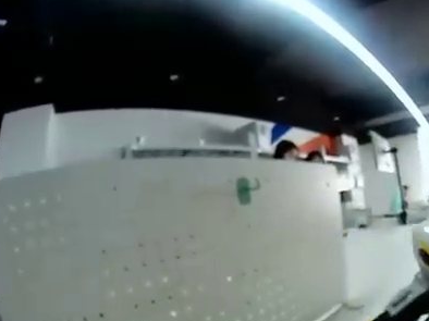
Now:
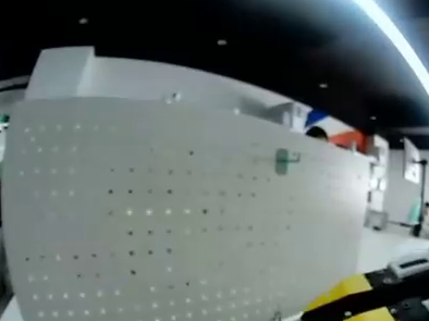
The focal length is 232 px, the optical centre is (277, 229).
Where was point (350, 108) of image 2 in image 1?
[311, 114]
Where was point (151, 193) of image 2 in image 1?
[125, 250]
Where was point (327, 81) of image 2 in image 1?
[283, 93]
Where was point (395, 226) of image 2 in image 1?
[381, 220]
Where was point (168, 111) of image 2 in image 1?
[123, 168]
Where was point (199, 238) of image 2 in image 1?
[180, 283]
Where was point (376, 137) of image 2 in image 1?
[343, 136]
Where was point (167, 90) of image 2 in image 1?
[130, 136]
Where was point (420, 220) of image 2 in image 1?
[404, 207]
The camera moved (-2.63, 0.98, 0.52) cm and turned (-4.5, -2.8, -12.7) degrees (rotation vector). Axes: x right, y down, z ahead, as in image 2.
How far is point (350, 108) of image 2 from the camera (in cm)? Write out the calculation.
Same point in image 1: (311, 114)
Lens distortion: too large to triangulate
Estimated depth: about 355.0 cm
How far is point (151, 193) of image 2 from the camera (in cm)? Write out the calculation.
Same point in image 1: (125, 250)
Lens distortion: too large to triangulate
Estimated depth: about 25.3 cm
